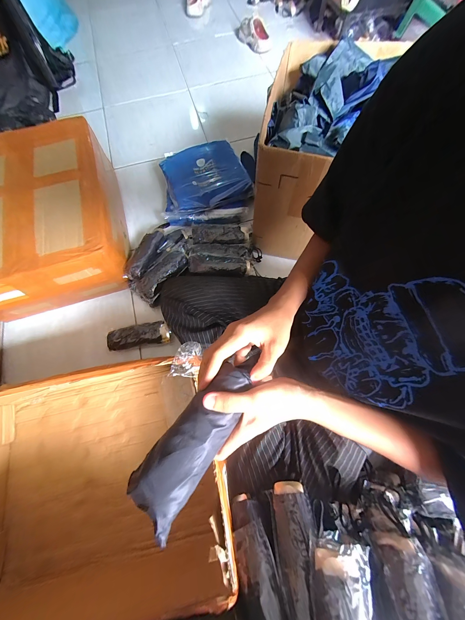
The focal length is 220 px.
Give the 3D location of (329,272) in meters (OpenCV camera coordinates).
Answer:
(0.126, -0.049, 0.286)

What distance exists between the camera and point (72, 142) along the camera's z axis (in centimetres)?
64.7

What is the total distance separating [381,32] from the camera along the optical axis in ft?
3.52

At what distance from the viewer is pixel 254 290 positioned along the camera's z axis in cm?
55.7

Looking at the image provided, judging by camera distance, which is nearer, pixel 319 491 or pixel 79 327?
pixel 319 491

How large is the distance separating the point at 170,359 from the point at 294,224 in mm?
446

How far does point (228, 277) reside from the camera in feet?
1.94

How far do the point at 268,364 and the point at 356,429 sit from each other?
0.13m

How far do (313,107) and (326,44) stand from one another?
4.229ft

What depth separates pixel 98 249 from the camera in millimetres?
523

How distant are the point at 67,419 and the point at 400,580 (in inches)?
28.06

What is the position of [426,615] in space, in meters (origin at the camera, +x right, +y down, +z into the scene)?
(0.232, 0.366, 0.262)

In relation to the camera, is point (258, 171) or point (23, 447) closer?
point (258, 171)

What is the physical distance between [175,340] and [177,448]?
1.457ft

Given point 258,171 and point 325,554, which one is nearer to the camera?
point 325,554

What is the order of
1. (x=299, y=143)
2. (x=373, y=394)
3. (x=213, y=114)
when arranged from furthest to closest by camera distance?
(x=213, y=114) > (x=299, y=143) > (x=373, y=394)

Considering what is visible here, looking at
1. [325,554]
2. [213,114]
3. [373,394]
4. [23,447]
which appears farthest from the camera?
[213,114]

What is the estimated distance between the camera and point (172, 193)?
715mm

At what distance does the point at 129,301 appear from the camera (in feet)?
2.22

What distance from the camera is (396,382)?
0.782ft

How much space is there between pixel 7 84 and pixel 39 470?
1.32m

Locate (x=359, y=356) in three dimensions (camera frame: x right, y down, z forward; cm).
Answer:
(16.4, 6.1, 28.5)

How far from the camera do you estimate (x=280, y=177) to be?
45.3cm
